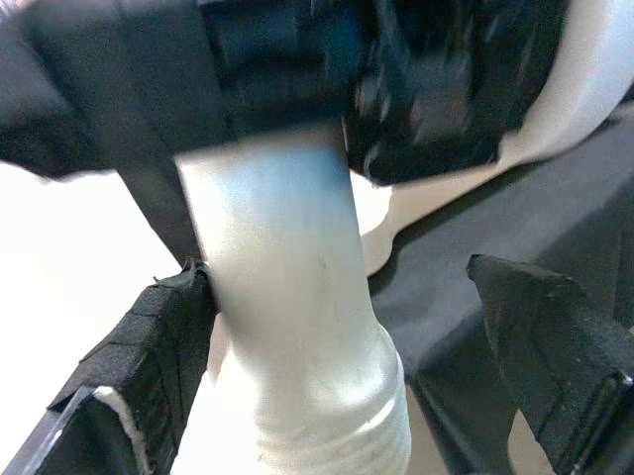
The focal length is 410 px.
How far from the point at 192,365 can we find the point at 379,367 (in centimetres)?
4.7

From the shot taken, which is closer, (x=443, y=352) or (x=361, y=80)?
(x=361, y=80)

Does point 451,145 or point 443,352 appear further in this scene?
point 443,352

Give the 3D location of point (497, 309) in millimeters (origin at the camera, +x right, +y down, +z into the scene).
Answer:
(39, 17, 90)

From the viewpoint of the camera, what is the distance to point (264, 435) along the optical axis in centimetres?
10.0

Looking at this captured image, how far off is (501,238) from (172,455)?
0.759ft

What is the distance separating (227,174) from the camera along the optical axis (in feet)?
0.246

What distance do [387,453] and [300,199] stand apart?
0.240 feet

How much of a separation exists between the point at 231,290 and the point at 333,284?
23mm

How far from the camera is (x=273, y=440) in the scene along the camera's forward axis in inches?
3.93

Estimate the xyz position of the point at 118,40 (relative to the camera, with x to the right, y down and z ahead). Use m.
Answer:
(-0.027, -0.025, 0.053)

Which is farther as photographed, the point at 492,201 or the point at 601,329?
the point at 492,201

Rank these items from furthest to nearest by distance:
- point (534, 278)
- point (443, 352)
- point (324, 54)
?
point (443, 352) → point (534, 278) → point (324, 54)

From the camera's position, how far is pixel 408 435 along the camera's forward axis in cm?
11.6

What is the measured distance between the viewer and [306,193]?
78 millimetres

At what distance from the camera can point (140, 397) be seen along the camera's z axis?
0.062 metres

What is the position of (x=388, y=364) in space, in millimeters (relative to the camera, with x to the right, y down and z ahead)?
(17, 34, 106)

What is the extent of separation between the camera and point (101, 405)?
0.057 m

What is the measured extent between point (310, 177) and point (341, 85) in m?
0.020

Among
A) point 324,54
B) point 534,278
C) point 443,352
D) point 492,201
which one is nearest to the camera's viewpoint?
point 324,54

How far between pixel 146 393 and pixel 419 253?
0.715ft

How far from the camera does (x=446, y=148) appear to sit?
0.239 ft

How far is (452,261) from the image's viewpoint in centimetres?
25.1
